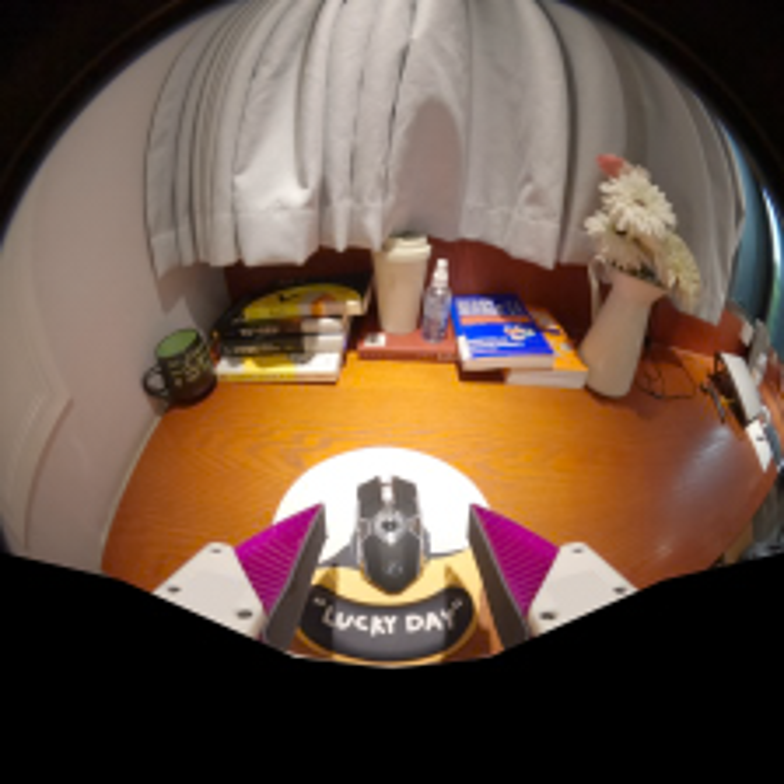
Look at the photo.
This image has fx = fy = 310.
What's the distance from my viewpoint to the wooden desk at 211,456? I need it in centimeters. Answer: 35.1 centimeters
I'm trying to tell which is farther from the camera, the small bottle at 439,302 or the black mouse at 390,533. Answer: the small bottle
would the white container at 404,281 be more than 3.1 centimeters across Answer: yes
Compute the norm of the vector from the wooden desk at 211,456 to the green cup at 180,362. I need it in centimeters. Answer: 14.8 centimeters
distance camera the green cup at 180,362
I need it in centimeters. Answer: 36.8 centimeters
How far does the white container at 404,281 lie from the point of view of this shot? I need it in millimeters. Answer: 452 millimeters
